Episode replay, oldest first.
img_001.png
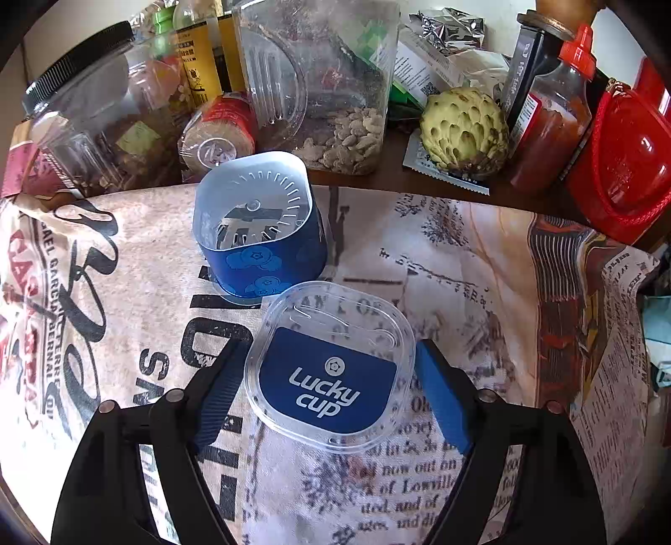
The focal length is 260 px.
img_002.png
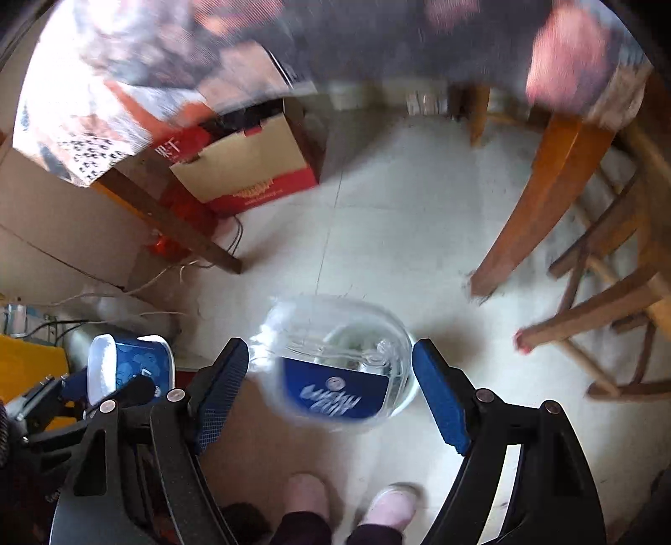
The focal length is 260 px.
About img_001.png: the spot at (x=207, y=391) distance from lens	0.075 metres
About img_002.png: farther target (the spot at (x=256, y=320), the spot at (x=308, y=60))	the spot at (x=256, y=320)
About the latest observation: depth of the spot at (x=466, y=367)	0.498 metres
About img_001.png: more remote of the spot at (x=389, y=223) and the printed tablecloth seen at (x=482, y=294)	the spot at (x=389, y=223)
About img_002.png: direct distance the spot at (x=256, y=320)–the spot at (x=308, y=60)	0.647 metres
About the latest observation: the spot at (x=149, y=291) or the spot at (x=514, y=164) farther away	the spot at (x=149, y=291)
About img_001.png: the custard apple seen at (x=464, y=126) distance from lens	0.142 metres
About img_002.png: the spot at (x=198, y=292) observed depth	0.773 metres
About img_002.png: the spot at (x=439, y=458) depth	0.439 metres
